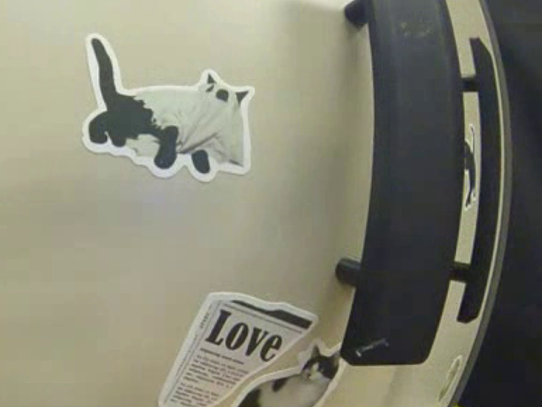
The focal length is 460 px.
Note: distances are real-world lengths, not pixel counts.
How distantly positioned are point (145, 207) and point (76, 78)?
0.172ft

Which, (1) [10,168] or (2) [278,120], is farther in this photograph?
(2) [278,120]

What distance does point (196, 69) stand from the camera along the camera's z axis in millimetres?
149

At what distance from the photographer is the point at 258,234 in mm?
163

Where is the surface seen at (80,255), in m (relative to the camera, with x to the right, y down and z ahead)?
(-0.059, 0.019, 0.131)

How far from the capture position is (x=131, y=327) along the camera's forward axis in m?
0.140

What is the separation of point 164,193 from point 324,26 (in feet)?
0.351

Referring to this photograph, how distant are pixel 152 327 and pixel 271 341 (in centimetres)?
5.0

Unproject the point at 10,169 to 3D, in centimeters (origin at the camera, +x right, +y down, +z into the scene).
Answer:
(-7.7, -1.3, 11.8)

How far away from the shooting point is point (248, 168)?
0.524 feet

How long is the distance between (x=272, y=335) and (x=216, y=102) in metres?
0.099

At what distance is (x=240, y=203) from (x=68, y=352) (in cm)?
8.3

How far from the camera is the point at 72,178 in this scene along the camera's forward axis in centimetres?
12.8

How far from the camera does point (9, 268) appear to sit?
119 millimetres

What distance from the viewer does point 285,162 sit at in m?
0.167

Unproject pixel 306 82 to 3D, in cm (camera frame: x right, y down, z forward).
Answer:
(1.7, -5.2, 17.2)

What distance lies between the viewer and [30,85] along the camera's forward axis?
0.120 m

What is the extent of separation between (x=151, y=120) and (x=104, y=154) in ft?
0.066

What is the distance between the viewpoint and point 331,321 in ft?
0.603
